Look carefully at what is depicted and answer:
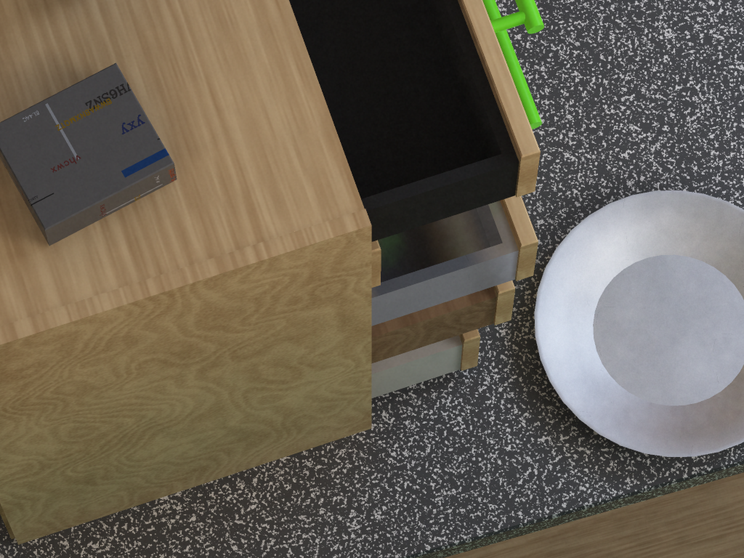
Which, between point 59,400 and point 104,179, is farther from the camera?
point 59,400

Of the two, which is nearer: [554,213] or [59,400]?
[59,400]

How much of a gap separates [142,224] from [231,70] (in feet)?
0.353

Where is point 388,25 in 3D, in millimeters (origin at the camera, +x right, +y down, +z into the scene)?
(10, -156, 1989)

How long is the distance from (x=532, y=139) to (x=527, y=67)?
1.535 ft

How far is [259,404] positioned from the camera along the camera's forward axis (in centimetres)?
212.2

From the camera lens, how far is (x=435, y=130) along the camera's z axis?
1967 millimetres

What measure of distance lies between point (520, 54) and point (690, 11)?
12.9 cm

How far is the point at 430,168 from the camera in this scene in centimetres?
195.9

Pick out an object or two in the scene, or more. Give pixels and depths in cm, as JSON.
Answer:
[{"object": "box", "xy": [83, 154], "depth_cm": 184.6}]

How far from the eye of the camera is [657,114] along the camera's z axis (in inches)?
92.25

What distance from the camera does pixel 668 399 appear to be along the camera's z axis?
7.449ft

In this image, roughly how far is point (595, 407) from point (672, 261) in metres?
0.127

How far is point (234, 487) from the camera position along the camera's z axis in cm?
225.5

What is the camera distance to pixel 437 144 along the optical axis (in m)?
1.964

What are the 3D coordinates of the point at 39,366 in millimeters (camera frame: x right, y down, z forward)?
(-195, 51, 1898)

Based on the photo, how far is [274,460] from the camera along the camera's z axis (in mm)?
2260

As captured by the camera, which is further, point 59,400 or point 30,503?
point 30,503
